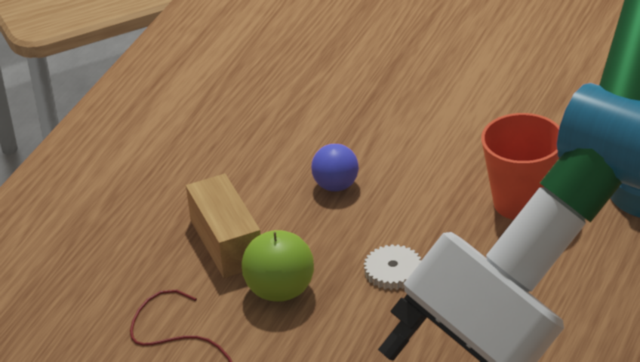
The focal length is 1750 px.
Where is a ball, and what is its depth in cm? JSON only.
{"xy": [334, 167], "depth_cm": 180.4}
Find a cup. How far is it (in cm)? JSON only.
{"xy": [520, 146], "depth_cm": 180.0}
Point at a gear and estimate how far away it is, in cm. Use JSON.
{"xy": [390, 266], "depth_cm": 173.7}
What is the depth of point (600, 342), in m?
1.639
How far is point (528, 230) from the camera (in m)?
1.434
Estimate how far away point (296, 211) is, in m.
1.815
